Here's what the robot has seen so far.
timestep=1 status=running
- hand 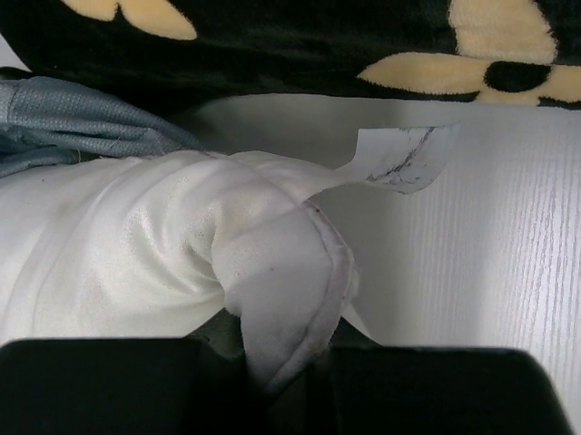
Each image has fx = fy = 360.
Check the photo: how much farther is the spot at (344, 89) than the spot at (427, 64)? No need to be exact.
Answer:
by 5 cm
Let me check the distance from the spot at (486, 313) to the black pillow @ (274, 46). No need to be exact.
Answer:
Close to 26 cm.
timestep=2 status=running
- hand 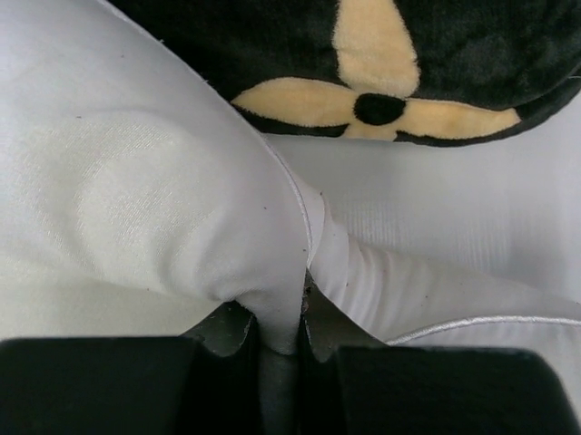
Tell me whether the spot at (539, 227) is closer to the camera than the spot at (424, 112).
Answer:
no
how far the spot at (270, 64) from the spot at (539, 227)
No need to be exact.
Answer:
roughly 25 cm
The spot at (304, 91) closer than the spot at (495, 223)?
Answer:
yes
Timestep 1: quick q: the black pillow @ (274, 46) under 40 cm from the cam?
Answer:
yes
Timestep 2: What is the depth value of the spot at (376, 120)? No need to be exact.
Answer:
23 cm, roughly.
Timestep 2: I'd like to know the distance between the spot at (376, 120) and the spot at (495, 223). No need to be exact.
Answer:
~14 cm
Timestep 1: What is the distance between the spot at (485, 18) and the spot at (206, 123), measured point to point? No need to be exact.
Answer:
It's about 28 cm.
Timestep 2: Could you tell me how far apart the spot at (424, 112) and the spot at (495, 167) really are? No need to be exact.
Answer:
About 11 cm.
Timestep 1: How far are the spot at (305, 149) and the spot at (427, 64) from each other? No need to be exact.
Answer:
~14 cm
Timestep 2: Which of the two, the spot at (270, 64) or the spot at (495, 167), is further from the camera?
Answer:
The spot at (495, 167).
